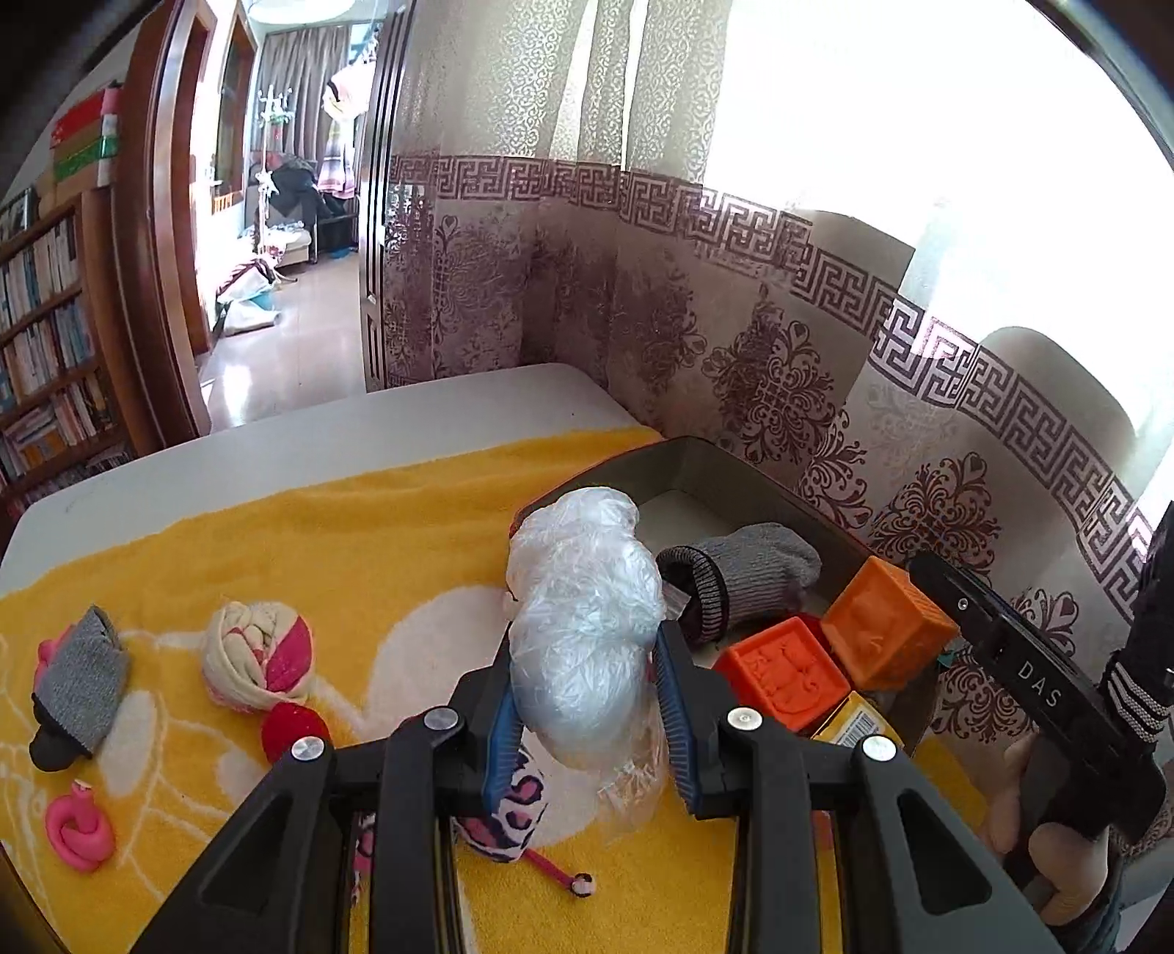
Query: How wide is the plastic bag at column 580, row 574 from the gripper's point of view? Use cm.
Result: approximately 3.4 cm
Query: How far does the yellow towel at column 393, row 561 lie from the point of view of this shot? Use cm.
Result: approximately 27.3 cm
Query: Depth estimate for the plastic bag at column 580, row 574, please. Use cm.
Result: approximately 11.0 cm
